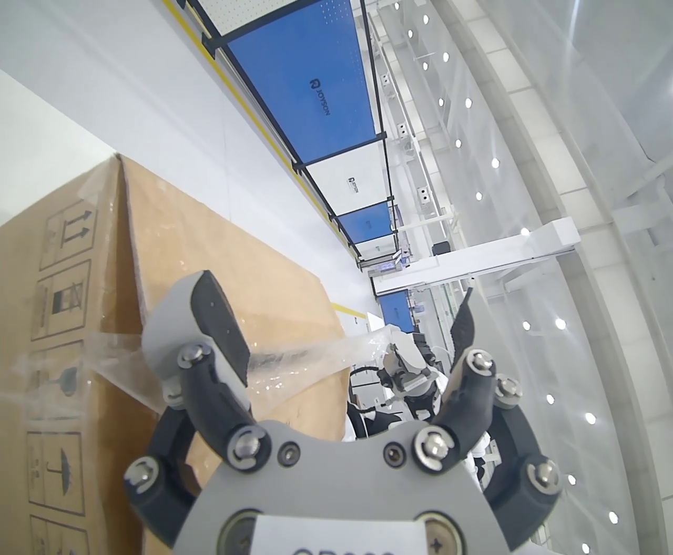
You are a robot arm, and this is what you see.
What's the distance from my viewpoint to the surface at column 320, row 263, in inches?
133.0 inches.
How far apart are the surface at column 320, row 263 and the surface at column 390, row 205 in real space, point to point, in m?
1.979 meters.
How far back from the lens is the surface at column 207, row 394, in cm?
6.7 centimeters.
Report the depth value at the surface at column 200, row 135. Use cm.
148.8 centimeters.
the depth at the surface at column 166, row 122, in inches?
48.4 inches.
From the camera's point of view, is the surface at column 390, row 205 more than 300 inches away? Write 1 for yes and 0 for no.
0
